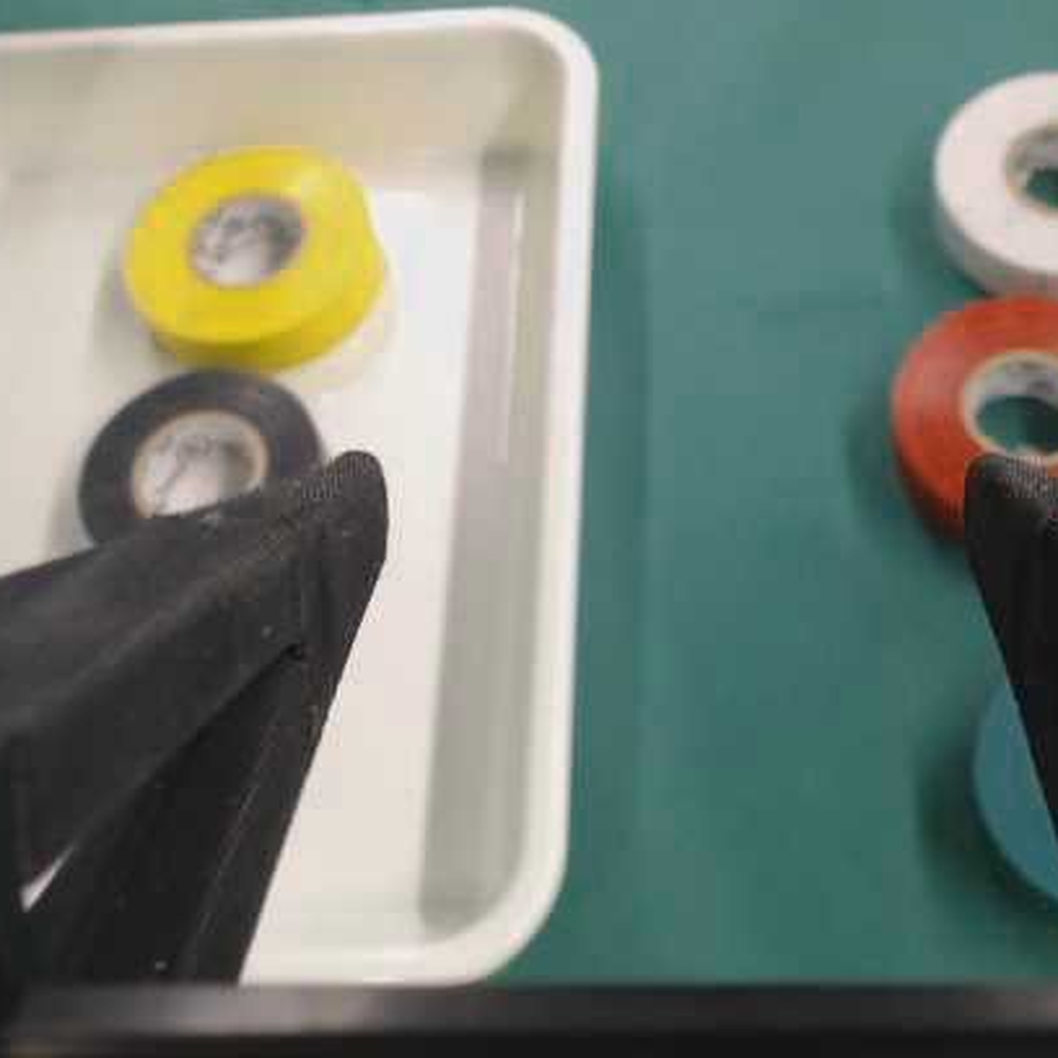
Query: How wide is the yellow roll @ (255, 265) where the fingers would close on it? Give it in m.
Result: 0.071 meters
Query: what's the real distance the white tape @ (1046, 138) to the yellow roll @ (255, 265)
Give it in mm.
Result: 239 millimeters
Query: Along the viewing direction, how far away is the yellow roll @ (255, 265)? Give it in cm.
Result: 49.0 centimeters
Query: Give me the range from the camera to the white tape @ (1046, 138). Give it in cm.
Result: 49.4 centimeters
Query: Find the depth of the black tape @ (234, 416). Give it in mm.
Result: 458 millimeters
